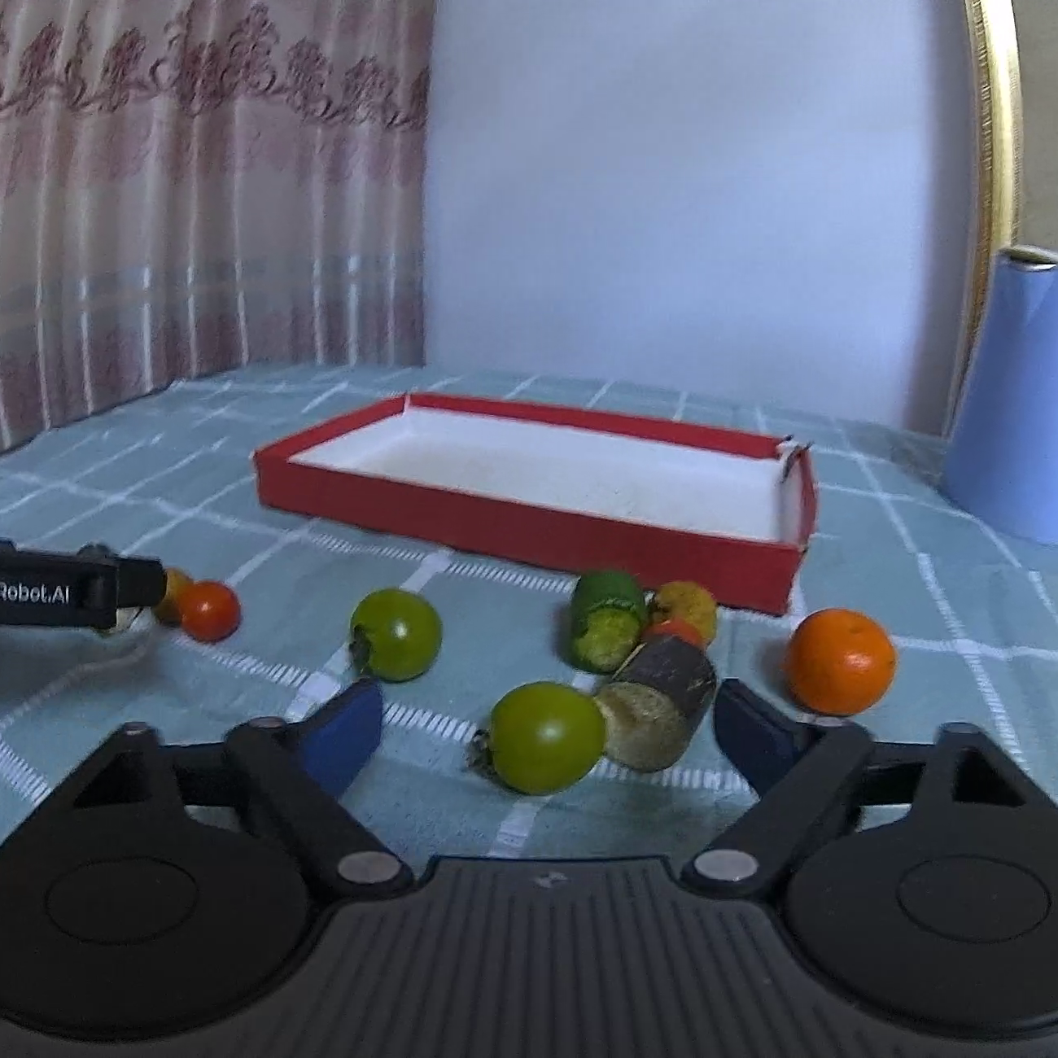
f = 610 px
the green tomato @ (394, 626) width (real): 33 millimeters
measured distance the orange fruit @ (841, 659) to the tall blue jug @ (1023, 461): 322 millimeters
